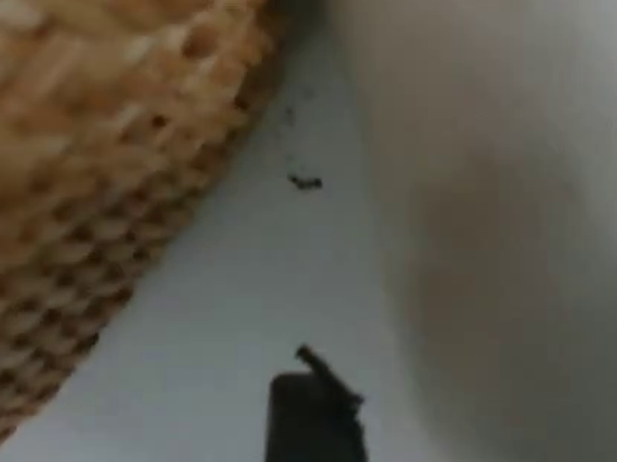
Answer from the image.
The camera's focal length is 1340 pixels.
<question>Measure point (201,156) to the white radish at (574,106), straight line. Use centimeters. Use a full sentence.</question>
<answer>The vector from point (201,156) to the white radish at (574,106) has a length of 4.2 centimeters.</answer>
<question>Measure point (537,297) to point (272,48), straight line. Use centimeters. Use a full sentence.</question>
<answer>The vector from point (537,297) to point (272,48) has a length of 4.4 centimeters.</answer>
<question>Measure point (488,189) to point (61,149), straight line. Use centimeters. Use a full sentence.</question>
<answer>The vector from point (488,189) to point (61,149) has a length of 5.1 centimeters.</answer>
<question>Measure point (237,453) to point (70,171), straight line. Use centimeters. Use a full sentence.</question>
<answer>The vector from point (237,453) to point (70,171) has a length of 8.3 centimeters.</answer>
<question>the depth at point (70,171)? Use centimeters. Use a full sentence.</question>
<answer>In camera coordinates, point (70,171) has a depth of 10.1 centimeters.</answer>
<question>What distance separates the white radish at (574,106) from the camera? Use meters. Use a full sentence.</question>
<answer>Relative to the camera, the white radish at (574,106) sits at a depth of 0.128 meters.</answer>
